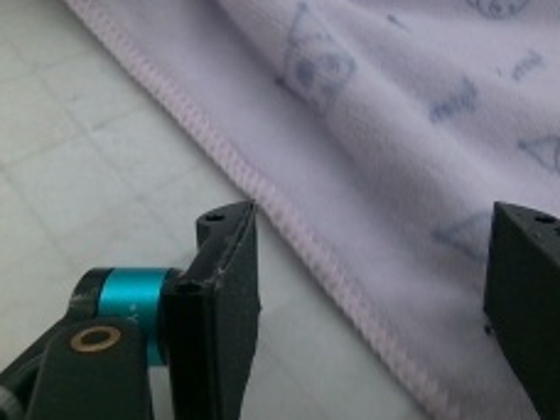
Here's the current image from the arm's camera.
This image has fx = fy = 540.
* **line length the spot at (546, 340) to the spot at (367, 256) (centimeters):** 3.6
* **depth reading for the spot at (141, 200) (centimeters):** 12.2
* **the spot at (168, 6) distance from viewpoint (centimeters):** 14.7
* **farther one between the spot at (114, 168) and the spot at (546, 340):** spot at (114, 168)
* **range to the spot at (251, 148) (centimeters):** 11.8
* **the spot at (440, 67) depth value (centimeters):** 14.6
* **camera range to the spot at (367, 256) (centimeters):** 10.2
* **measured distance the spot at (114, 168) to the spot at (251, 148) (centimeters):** 3.3
